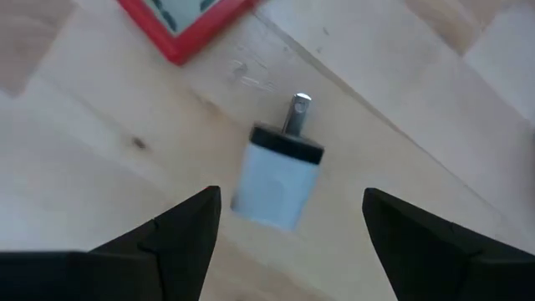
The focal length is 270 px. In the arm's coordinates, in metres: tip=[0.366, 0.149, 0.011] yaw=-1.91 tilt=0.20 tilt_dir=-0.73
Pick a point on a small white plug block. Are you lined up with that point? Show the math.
Small white plug block: pixel (278, 174)
Where the gripper would land: (294, 198)
Gap right in the picture ~ -0.008 m
Gap up in the picture ~ 0.014 m
Picture right, in the arm's axes = (cos(yaw), sin(yaw)) = (cos(-1.91), sin(-1.91)) = (-0.333, -0.943)
Picture up, in the arm's axes = (-sin(yaw), cos(yaw)) = (0.943, -0.333)
Move = gap right * picture right + gap up * picture up = -0.008 * (-0.333, -0.943) + 0.014 * (0.943, -0.333) = (0.016, 0.003) m
Goal = tip + move = (0.366, 0.149) + (0.016, 0.003) = (0.382, 0.152) m
Distance to move = sqrt(0.016**2 + 0.003**2) = 0.016 m
Lined up (within 0.02 m)? 0.016 < 0.02, so yes
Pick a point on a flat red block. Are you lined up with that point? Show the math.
Flat red block: pixel (188, 20)
Where the gripper would land: (294, 198)
Gap right in the picture ~ -0.039 m
Gap up in the picture ~ 0.067 m
Picture right, in the arm's axes = (cos(yaw), sin(yaw)) = (cos(-1.91), sin(-1.91)) = (-0.333, -0.943)
Picture up, in the arm's axes = (-sin(yaw), cos(yaw)) = (0.943, -0.333)
Move = gap right * picture right + gap up * picture up = -0.039 * (-0.333, -0.943) + 0.067 * (0.943, -0.333) = (0.076, 0.014) m
Goal = tip + move = (0.366, 0.149) + (0.076, 0.014) = (0.442, 0.163) m
Distance to move = sqrt(0.076**2 + 0.014**2) = 0.077 m
Lined up (within 0.02 m)? 0.077 >= 0.02, so no
